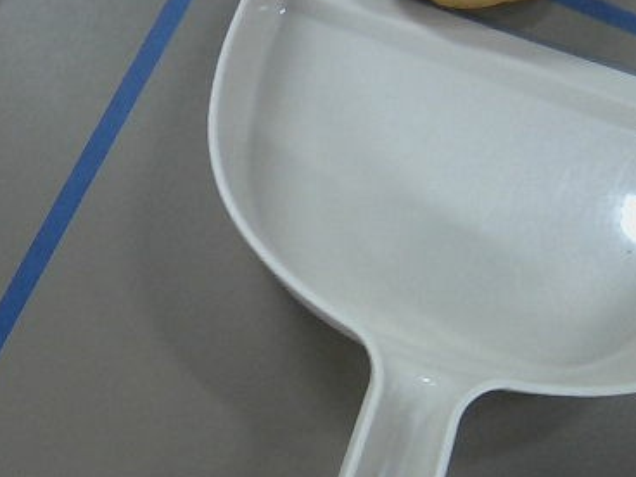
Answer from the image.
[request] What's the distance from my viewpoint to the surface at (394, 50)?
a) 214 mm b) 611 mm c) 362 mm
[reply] c
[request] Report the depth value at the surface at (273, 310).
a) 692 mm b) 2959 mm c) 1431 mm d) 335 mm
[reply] d
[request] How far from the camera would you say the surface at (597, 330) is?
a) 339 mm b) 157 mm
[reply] a
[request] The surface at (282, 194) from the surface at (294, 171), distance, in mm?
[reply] 11 mm.
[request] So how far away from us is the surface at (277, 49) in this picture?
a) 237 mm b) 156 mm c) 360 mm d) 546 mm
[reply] c
